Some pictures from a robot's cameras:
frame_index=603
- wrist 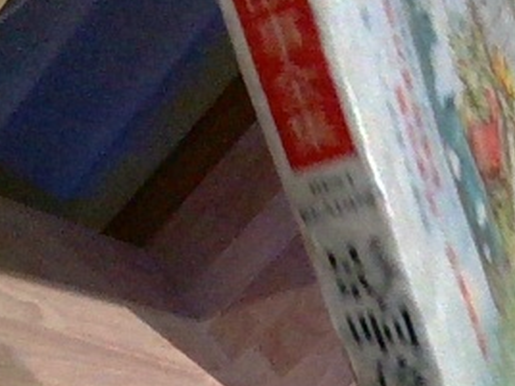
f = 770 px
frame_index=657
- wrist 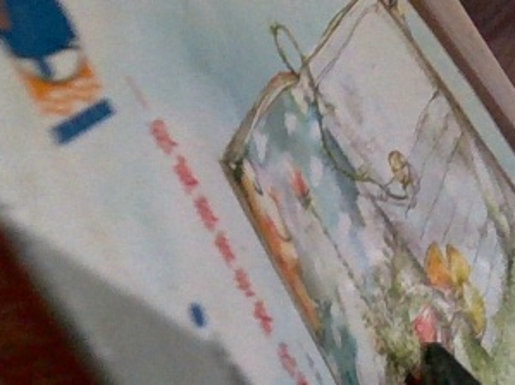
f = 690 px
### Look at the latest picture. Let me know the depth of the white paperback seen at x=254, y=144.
8.9 cm

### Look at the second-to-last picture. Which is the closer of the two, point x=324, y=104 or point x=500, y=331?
Point x=324, y=104

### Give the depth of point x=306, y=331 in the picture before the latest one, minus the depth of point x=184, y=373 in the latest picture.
71.6 cm

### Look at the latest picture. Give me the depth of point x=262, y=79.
9.8 cm

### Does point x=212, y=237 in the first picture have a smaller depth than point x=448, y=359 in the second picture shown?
No

